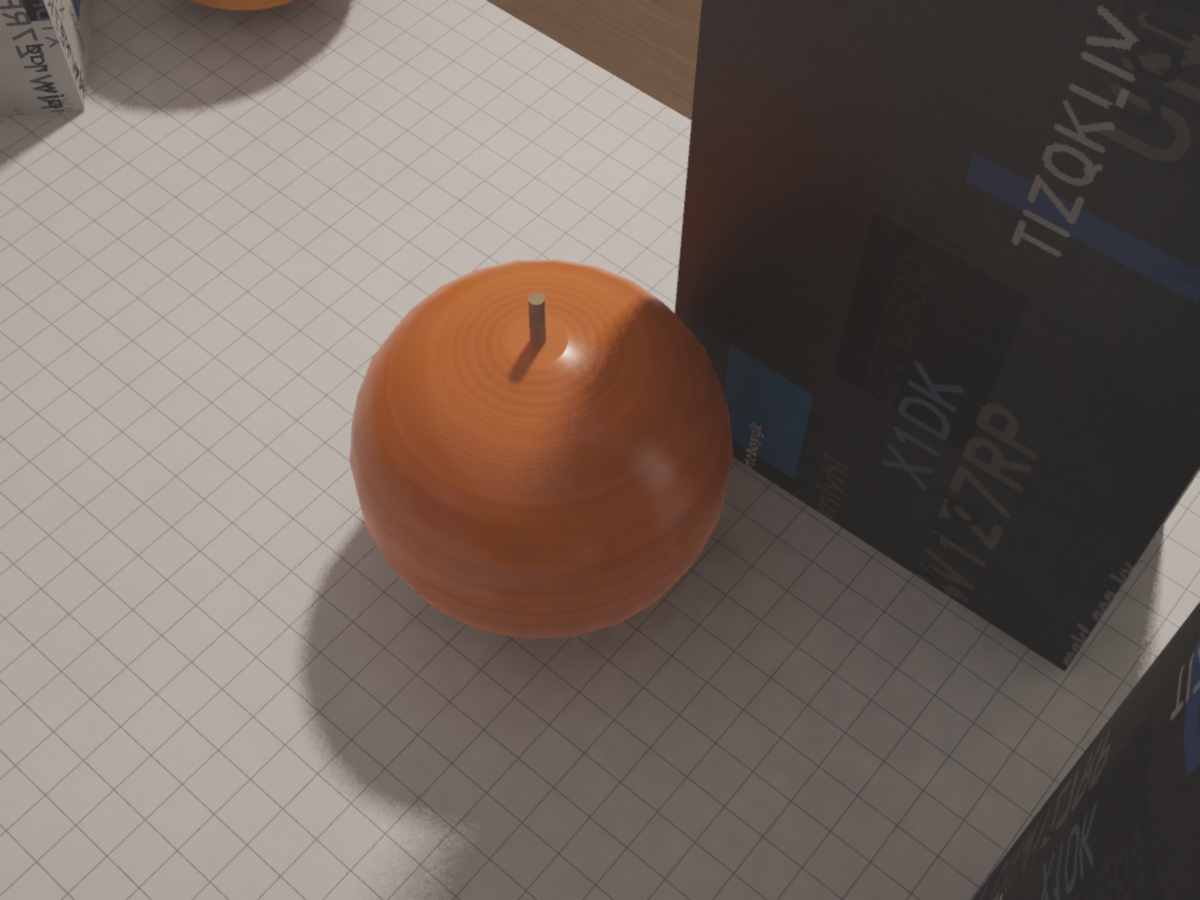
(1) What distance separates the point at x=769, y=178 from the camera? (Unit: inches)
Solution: The point at x=769, y=178 sits about 8.6 inches away.
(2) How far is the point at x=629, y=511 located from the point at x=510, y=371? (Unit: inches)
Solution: Somewhere around 1.1 inches.
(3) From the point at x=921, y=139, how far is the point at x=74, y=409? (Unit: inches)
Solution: Roughly 7.0 inches in a straight line.
